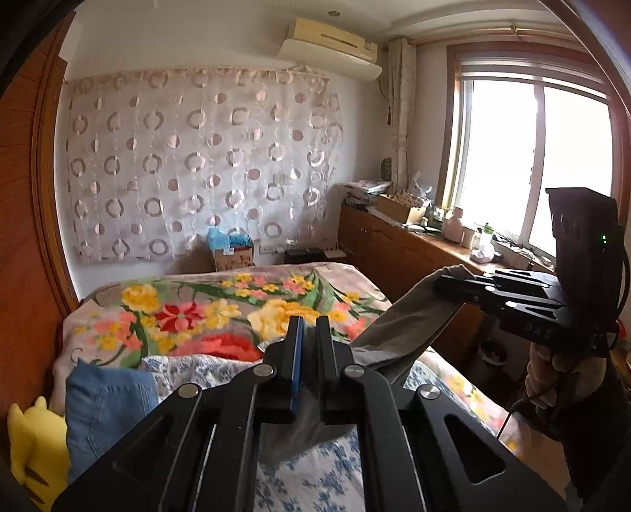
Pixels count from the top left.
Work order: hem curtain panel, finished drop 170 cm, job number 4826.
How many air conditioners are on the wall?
There is one air conditioner on the wall.
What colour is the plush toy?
Yellow
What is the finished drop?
The finished drop is 170 cm.
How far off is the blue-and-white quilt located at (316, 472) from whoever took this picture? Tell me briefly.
0.24 metres from the camera.
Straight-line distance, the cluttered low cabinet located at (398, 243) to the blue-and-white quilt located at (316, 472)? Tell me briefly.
1.56 metres or so.
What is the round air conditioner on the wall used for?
The air conditioner is not round but a long, boxy unit, and it is normally used to cool a room.
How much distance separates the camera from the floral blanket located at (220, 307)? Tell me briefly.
0.94 metres or so.
